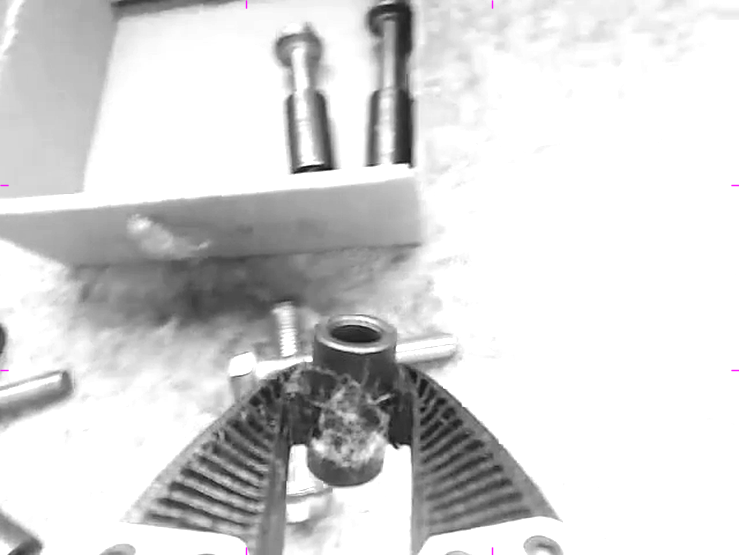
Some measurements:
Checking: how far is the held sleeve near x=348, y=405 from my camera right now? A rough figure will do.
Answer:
0.11 m.
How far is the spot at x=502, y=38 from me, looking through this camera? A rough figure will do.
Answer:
0.22 m.
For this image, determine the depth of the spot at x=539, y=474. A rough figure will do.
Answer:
0.16 m.
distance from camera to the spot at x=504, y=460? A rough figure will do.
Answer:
0.09 m.
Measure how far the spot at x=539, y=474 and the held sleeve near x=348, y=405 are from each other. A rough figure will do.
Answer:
0.09 m.
